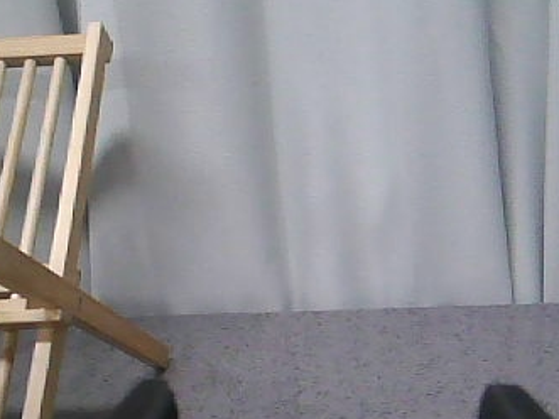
Give me the depth of pixel (314,316). In cm, please. Reply in plain English. Roughly 73.9 cm.
Say the depth of pixel (301,132). In cm, please. Reply in plain English. Around 71.6 cm.
What depth does the camera see pixel (416,14) at (cm)? Reply in plain English. Roughly 63.4 cm.
Work out how much farther pixel (401,100) lies from the camera than pixel (80,166) does. In cm, please. Reply in plain English. Looks like 12.6 cm.
Work out how far pixel (326,185) is from the camera's viewpoint. In cm, please. Reply in plain English. 72.6 cm or so.
distance pixel (401,100) and pixel (80,166)
In cm, please. Reply in plain English. 26.5 cm
Find the depth of pixel (485,215). In cm, please. Reply in plain English. The depth is 69.7 cm.
Measure pixel (326,185) to pixel (485,215), straight line. In cm, please. Reply in plain English. Close to 13.9 cm.
